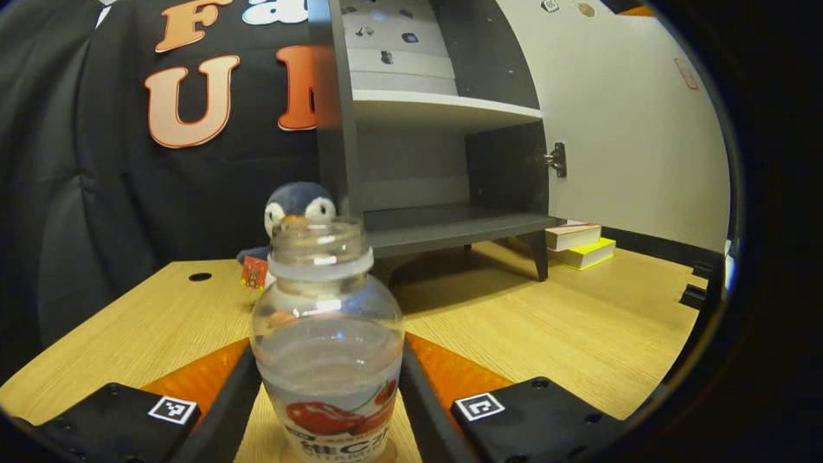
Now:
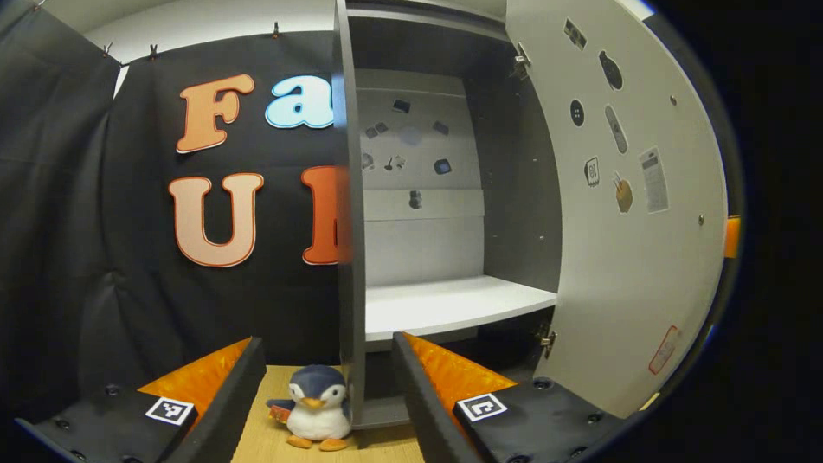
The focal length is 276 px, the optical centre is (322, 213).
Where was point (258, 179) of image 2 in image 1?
[234, 59]
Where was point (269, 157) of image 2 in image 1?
[245, 45]
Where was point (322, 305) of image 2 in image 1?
[298, 178]
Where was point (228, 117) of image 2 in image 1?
[207, 21]
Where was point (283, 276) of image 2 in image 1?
[258, 150]
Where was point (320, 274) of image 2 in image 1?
[297, 140]
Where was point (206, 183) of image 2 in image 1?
[182, 70]
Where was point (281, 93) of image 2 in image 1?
[257, 2]
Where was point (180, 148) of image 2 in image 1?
[159, 48]
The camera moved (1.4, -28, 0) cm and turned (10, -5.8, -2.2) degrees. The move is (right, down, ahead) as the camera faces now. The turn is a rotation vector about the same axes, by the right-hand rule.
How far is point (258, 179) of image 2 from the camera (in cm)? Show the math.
Same point in image 1: (234, 59)
Lens distortion: too large to triangulate
Estimated depth ≈ 79.6 cm
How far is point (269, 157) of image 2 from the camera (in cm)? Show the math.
Same point in image 1: (245, 45)
Lens distortion: too large to triangulate
Estimated depth ≈ 81.1 cm
